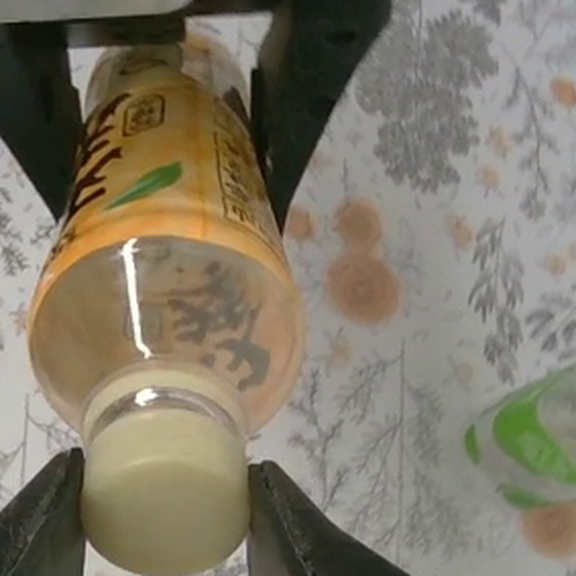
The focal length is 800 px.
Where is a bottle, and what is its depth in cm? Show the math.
Position in the image: (165, 316)
Endpoints: (29, 344), (289, 276)
Apparent span = √((289 - 29)² + (344 - 276)²) = 269 px
Real span ≈ 5.6 cm
Distance from the camera = focal length × real span / apparent span = 800 × 5.6 / 269 = 16.7 cm
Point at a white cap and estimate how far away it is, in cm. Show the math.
Position in the image: (165, 487)
Endpoints: (84, 474), (247, 474)
Apparent span = 247 - 84 = 163 px
Real span ≈ 2.8 cm
Distance from the camera = focal length × real span / apparent span = 800 × 2.8 / 163 = 13.7 cm
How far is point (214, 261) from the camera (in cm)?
15.8
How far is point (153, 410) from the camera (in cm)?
14.1
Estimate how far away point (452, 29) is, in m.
0.542
